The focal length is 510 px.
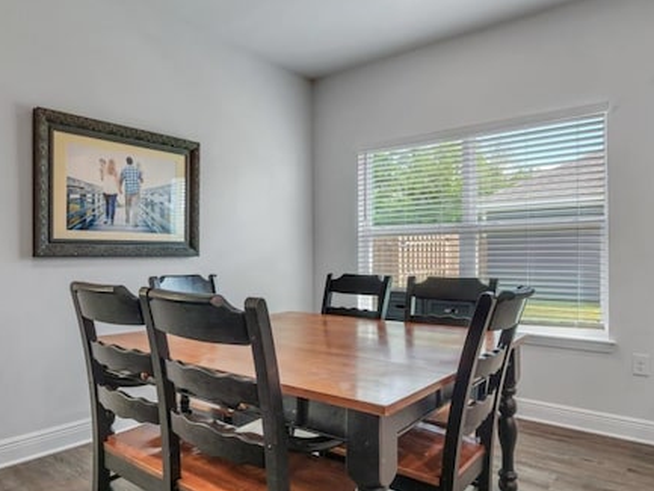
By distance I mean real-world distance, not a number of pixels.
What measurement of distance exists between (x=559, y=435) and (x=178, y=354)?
96.6 inches

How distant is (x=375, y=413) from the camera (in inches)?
44.4

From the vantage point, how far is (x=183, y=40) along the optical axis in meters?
3.36

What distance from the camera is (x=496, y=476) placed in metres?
2.43

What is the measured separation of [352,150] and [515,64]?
4.43 ft

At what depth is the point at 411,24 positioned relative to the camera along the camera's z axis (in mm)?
3498

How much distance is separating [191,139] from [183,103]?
24 cm

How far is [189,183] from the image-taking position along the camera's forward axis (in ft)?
10.9

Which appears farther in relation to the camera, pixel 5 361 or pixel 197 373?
pixel 5 361

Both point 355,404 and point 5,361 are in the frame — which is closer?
point 355,404

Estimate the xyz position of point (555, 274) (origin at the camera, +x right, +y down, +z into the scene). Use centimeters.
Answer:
(144, 19, 337)

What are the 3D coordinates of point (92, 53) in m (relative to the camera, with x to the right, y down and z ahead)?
(-1.34, -1.09, 2.83)

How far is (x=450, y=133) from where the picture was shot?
12.3 feet

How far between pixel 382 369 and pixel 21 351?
2.02 metres

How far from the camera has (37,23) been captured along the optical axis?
258cm

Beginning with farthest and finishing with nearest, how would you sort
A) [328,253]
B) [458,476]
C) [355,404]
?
[328,253] → [458,476] → [355,404]

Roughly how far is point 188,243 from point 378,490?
7.97ft

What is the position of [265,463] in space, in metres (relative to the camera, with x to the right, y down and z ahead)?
(-0.15, 0.51, 1.16)

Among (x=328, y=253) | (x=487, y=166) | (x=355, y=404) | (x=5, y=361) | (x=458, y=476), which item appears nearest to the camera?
(x=355, y=404)

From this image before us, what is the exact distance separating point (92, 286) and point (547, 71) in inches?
120

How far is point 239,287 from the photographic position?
3.73 meters

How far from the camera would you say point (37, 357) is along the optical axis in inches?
100

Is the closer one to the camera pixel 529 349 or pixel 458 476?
pixel 458 476
